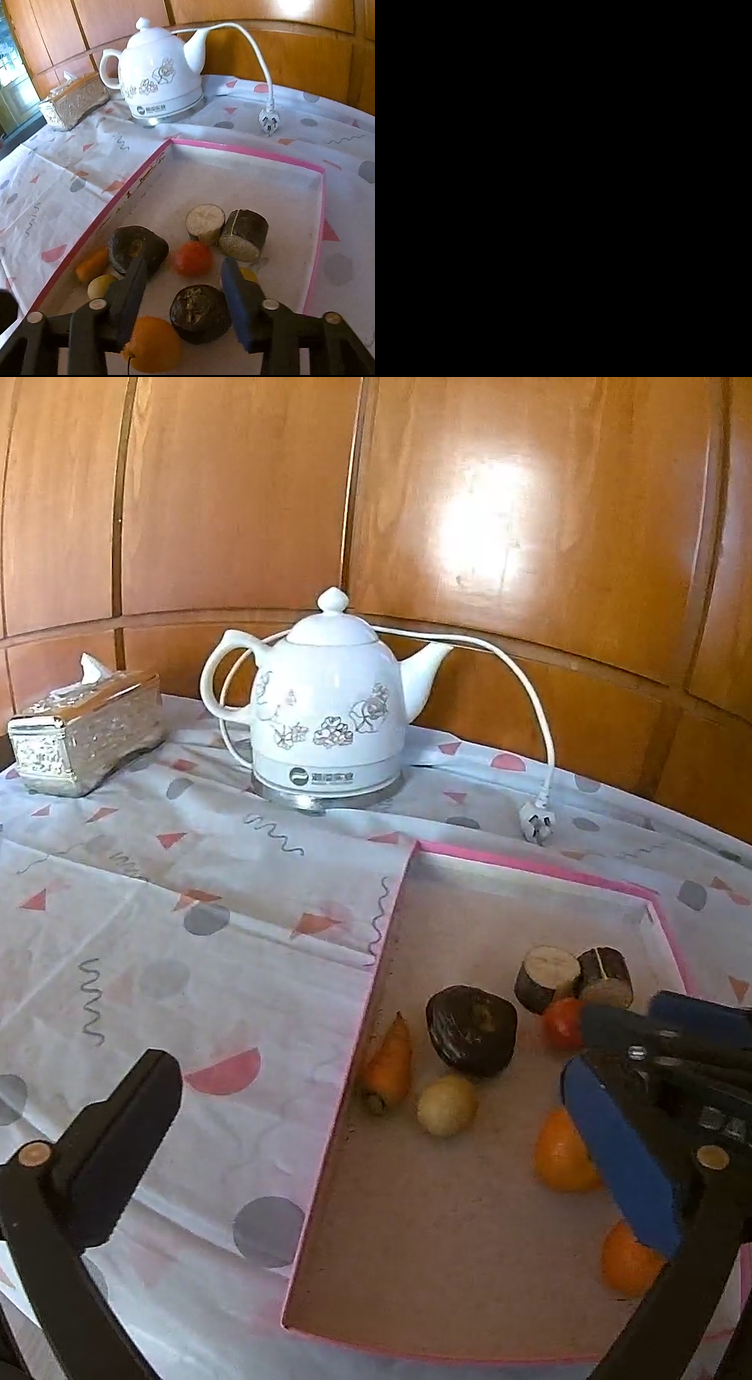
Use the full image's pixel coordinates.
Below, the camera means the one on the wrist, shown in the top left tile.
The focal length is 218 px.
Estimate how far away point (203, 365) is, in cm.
12.0
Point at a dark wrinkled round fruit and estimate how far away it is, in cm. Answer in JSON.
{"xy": [201, 315], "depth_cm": 12.6}
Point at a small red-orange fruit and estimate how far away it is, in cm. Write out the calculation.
Position in the image: (192, 257)
Endpoints: (173, 259), (213, 259)
Size in the image = 213 - 173 = 40 px
Physical size ≈ 3.1 cm
Depth = focal length * physical size / size in the image = 218 * 3.1 / 40 = 16.9 cm
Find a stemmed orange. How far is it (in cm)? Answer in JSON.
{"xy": [158, 345], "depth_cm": 10.6}
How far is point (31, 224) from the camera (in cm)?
25.8
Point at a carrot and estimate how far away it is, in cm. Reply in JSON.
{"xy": [93, 264], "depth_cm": 17.3}
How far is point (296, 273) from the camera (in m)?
0.151
